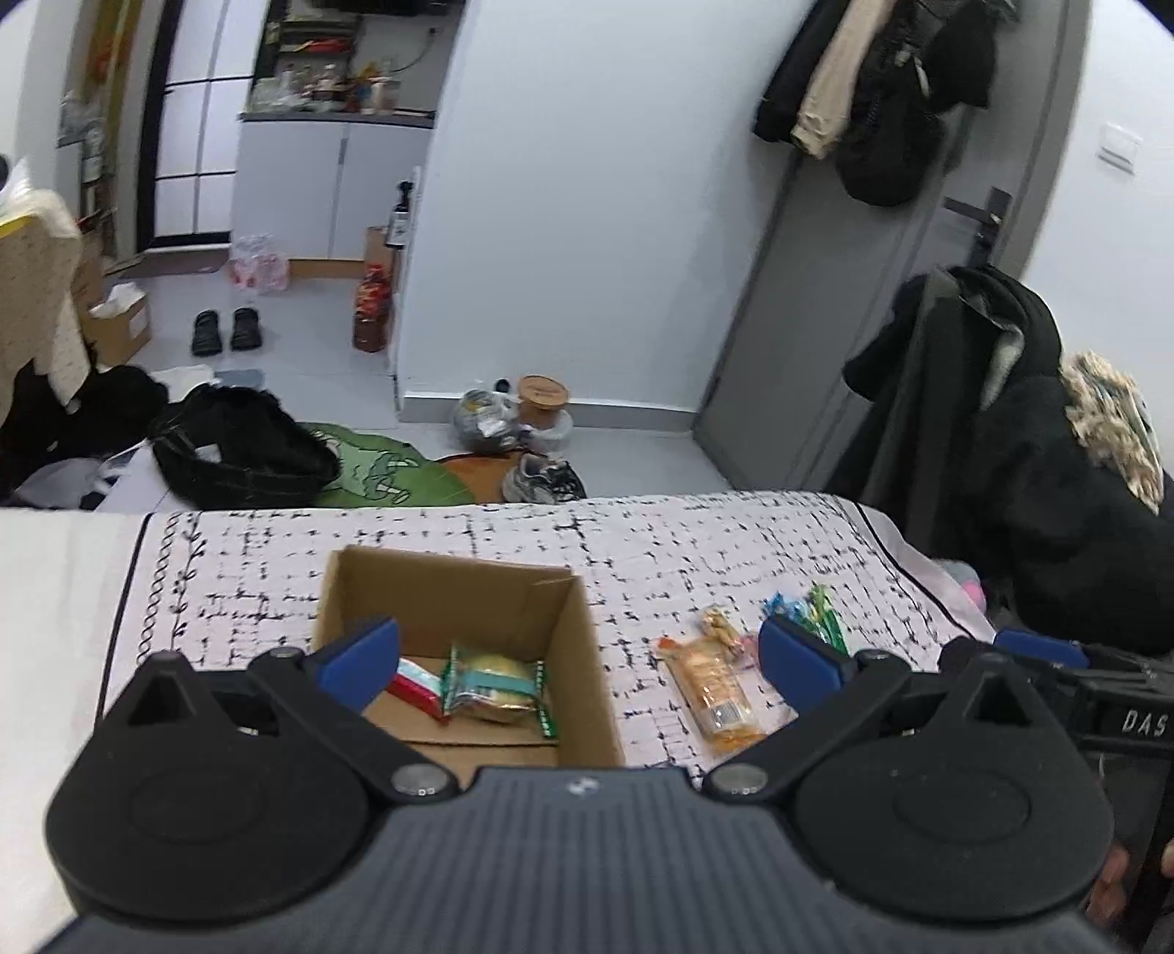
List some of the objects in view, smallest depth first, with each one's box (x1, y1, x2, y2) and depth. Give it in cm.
- red and white package: [387, 659, 450, 724]; 32.9 cm
- green packet: [442, 644, 558, 740]; 33.8 cm
- brown cardboard box: [314, 547, 623, 784]; 35.5 cm
- orange snack package: [658, 637, 765, 756]; 38.2 cm
- green packet: [807, 584, 847, 654]; 45.3 cm
- black bag: [149, 385, 340, 510]; 82.8 cm
- black bag: [836, 1, 944, 207]; 88.0 cm
- gray sneaker: [502, 454, 587, 504]; 117.8 cm
- green dinosaur mat: [303, 423, 475, 509]; 123.2 cm
- black slipper: [192, 310, 223, 357]; 141.7 cm
- black slipper: [230, 307, 263, 351]; 149.9 cm

